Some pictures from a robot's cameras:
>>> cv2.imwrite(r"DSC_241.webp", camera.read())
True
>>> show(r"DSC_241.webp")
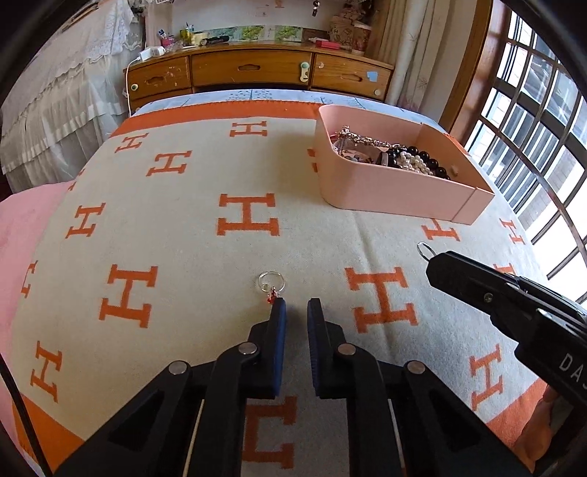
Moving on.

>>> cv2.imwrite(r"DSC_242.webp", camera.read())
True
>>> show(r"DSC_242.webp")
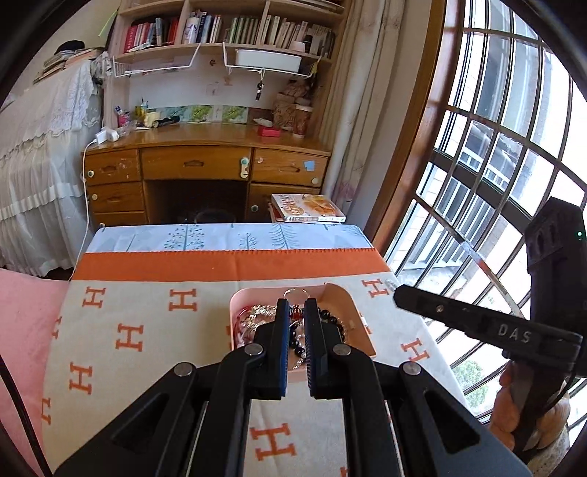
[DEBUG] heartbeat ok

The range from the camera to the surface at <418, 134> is 65 centimetres.
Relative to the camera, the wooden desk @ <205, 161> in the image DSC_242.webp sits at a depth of 83 centimetres.
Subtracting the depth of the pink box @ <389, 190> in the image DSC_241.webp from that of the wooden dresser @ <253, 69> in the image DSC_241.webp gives 52 centimetres.
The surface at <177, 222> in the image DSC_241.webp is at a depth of 16 centimetres.
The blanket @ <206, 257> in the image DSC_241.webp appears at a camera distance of 15 centimetres.
